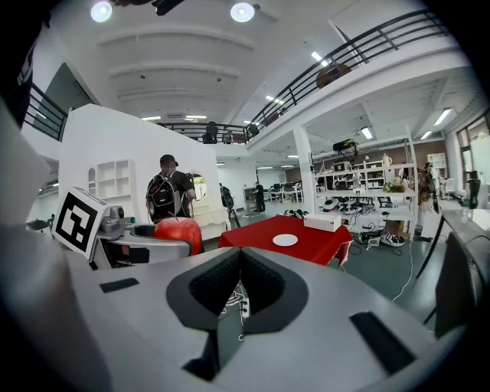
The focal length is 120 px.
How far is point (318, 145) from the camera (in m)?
4.246
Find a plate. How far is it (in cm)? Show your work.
Pixel: (285, 240)
Edges: (272, 240), (297, 240)
Apparent size = 297 − 272 = 25 px
Actual size ≈ 15.3 cm
Distance = focal length × actual size ÷ apparent size = 120 × 15.3 ÷ 25 = 73.4 cm
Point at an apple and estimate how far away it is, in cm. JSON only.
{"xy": [177, 231], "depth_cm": 17.1}
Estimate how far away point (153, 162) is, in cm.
169.0
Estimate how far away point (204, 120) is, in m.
6.364
